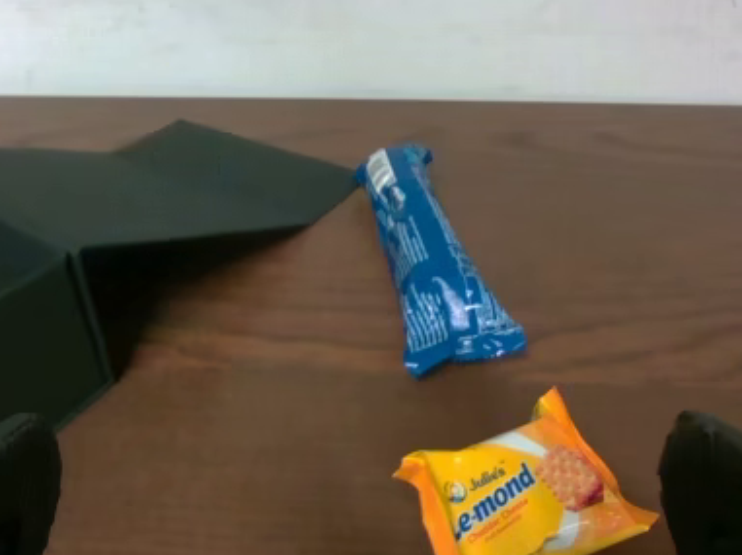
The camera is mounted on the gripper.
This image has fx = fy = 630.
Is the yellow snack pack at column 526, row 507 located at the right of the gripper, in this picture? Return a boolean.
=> true
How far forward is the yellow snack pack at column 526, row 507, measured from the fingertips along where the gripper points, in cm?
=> 9.7
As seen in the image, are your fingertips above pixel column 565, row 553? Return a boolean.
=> true
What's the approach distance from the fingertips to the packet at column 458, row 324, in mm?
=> 183
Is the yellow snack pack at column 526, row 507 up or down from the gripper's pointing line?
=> down
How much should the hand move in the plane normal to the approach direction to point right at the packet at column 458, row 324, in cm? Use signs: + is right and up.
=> 5.0, -9.4
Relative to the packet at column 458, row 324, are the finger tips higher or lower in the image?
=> lower
